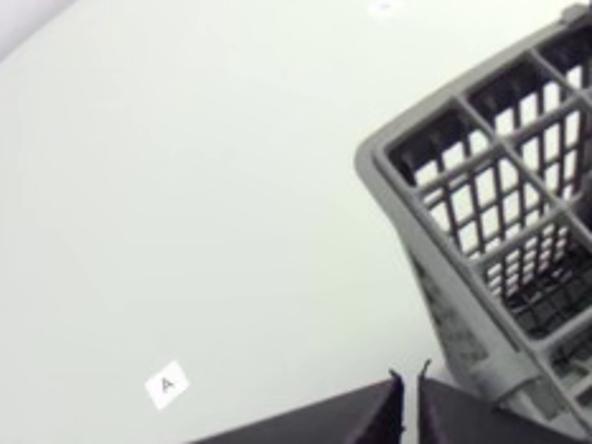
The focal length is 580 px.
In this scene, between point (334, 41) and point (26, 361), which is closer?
point (26, 361)

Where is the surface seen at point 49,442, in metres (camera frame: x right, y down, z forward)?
(-0.119, 0.099, 0.238)

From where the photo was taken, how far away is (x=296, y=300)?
0.767 feet

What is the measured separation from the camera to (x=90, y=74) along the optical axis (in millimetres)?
383

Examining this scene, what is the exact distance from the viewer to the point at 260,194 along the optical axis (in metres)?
0.270

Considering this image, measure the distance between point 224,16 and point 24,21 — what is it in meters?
0.234

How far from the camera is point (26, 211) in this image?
1.075ft

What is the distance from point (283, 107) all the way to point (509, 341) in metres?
0.231

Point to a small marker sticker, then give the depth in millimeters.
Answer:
(168, 384), 233 millimeters

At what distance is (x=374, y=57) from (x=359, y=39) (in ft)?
0.066

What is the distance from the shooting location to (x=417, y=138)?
0.338ft

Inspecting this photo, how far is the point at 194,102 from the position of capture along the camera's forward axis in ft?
1.061

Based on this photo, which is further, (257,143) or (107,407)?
(257,143)

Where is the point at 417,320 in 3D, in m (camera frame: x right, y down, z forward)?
(0.045, 0.038, 0.212)

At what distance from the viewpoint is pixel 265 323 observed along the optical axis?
0.233 metres

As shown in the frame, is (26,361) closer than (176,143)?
Yes

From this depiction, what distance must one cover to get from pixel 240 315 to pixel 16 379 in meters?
0.131

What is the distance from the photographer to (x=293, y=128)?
0.286 m
